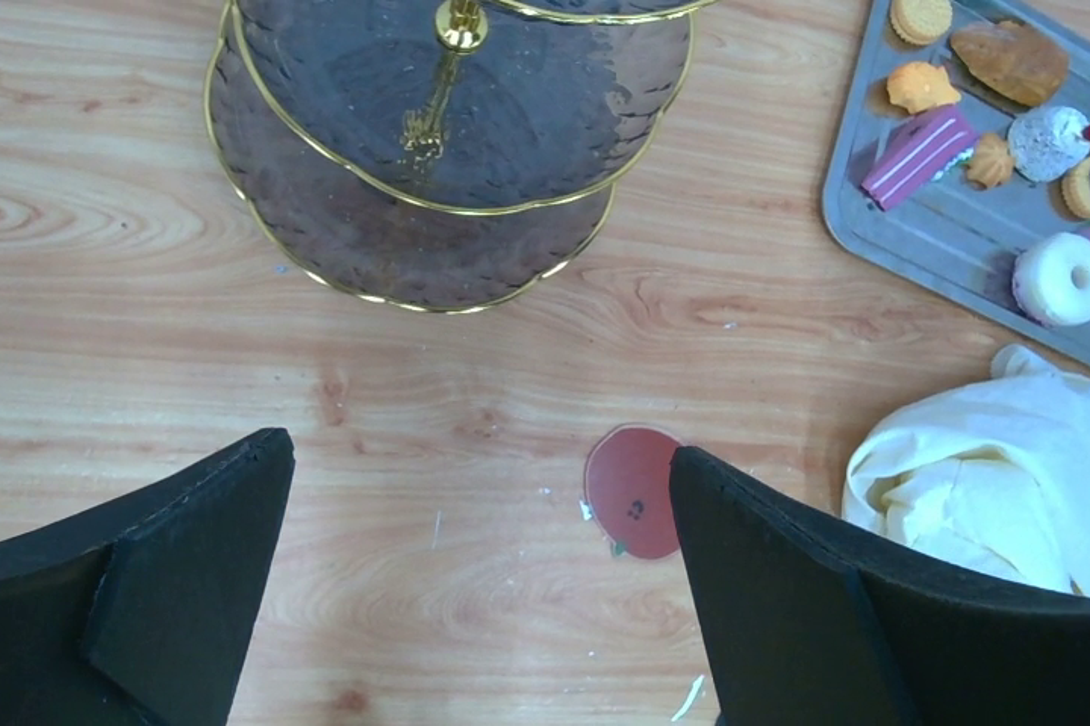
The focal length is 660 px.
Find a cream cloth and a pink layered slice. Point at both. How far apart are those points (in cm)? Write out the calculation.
Cream cloth: at (981, 472), depth ≈ 37.8 cm
Pink layered slice: at (936, 135), depth ≈ 45.0 cm
Difference in the image plane ≈ 22.5 cm
Depth difference = 45.0 - 37.8 = 7.2 cm
Total distance = √(difference in the image plane² + depth difference²) = √(22.5² + 7.2²) = 23.6 cm
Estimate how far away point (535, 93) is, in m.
0.29
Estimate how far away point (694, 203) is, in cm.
44.3
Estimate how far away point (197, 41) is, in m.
0.38
